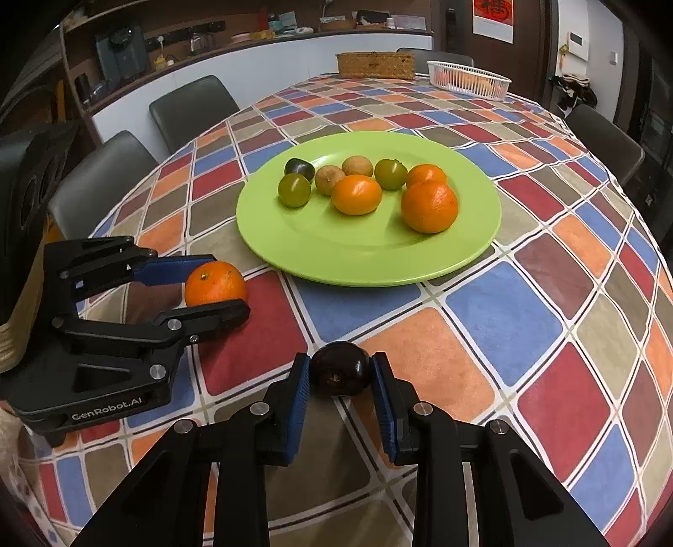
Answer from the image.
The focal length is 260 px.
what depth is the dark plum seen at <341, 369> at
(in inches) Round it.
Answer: 4 inches
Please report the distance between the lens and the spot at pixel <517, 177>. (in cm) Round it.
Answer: 23 centimetres
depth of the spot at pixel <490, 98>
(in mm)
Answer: 476 millimetres
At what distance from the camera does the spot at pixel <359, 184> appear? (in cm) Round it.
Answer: 17 centimetres
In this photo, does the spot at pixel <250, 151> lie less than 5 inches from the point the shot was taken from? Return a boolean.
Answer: false
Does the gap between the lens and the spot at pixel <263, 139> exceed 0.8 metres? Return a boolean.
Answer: false
